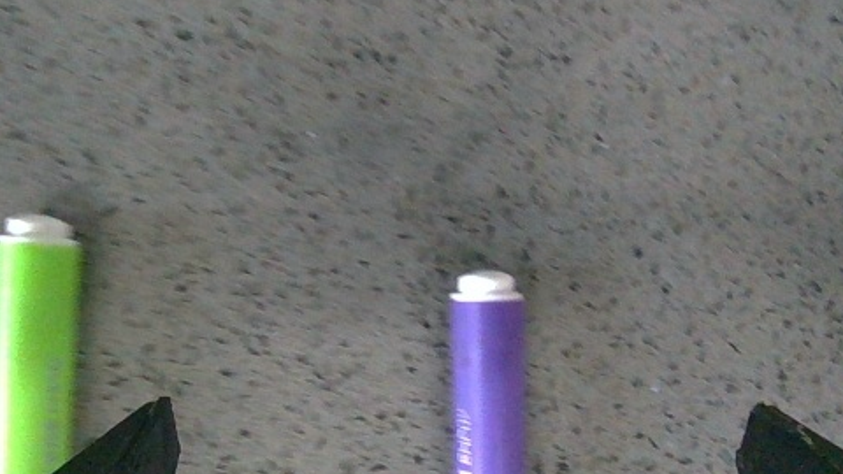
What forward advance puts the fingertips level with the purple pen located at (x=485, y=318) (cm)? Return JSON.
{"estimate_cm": 4.7}
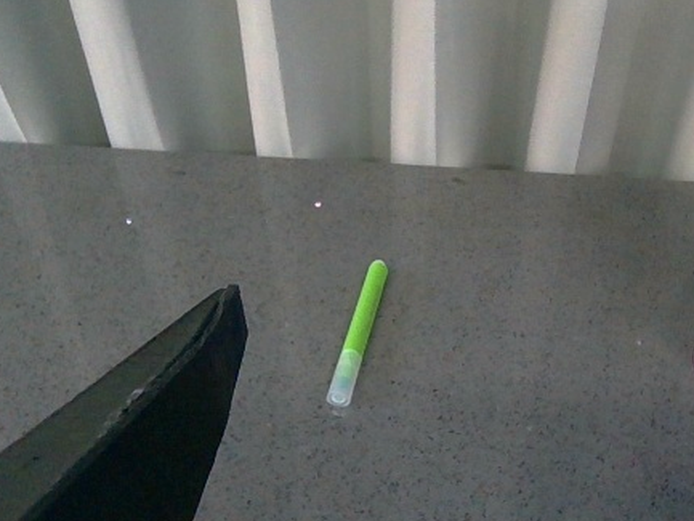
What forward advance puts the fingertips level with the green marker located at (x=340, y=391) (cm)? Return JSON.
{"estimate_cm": 21.6}
